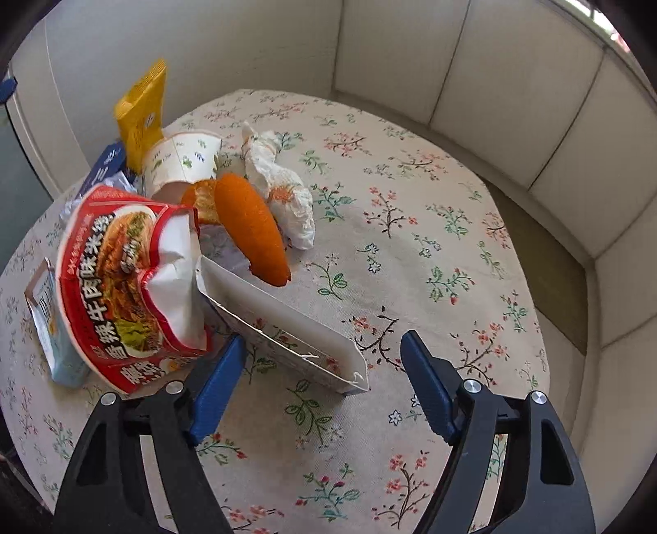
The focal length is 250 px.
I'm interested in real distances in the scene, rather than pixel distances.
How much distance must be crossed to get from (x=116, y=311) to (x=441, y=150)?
37.6cm

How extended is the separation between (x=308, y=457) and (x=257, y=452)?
0.101 feet

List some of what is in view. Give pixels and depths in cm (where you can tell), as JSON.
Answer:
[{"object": "red noodle cup", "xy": [123, 279], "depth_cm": 9.4}, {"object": "small pale blue packet", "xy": [49, 329]}, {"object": "tissue", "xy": [283, 189], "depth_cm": 18.0}, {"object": "flat white carton", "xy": [283, 325], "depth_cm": 11.5}, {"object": "paper cup", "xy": [181, 160], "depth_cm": 16.6}, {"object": "orange peel", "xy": [251, 226], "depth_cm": 12.9}]

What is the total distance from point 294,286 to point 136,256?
0.108 meters

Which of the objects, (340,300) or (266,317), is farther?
(340,300)

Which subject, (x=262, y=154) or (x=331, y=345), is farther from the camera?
(x=262, y=154)

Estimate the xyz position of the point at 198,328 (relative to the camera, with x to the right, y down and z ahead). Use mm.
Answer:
(-70, 32, 127)

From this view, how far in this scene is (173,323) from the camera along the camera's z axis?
10.7 centimetres

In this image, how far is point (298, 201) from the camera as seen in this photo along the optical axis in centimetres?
17.2

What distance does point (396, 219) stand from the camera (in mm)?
204

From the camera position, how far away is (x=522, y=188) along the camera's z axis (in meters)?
0.624

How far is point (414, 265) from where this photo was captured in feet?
0.605

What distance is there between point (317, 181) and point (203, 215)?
0.107 m

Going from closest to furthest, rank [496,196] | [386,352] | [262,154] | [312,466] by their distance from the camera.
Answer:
[312,466], [386,352], [262,154], [496,196]

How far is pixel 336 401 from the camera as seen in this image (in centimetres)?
14.1

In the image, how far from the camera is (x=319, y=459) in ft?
0.397

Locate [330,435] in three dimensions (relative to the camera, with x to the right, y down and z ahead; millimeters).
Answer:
(4, 98, 130)

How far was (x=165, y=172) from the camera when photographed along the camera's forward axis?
15.9 centimetres
